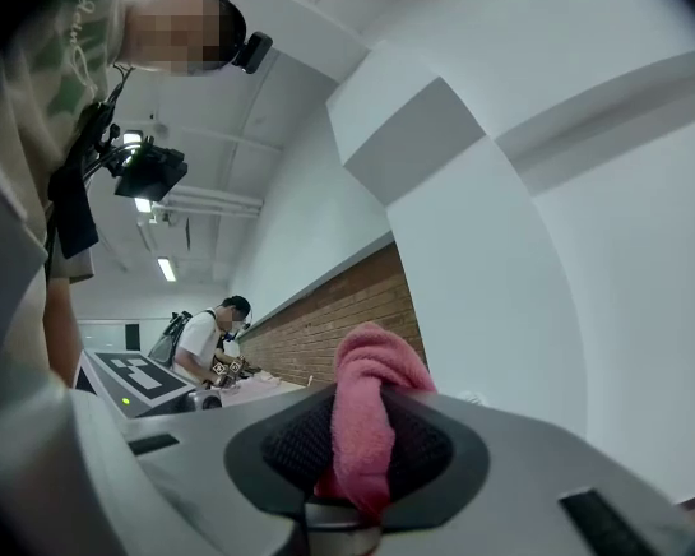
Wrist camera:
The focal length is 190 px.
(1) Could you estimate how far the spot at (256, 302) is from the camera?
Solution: Estimated at 224.0cm.
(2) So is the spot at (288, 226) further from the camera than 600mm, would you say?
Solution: Yep.
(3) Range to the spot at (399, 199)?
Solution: Maybe 61.4cm.
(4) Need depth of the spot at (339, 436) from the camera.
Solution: Looks like 7.9cm.
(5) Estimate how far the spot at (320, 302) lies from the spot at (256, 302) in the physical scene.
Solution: It's about 129.6cm.
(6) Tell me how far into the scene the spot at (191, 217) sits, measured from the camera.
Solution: It's about 237.4cm away.
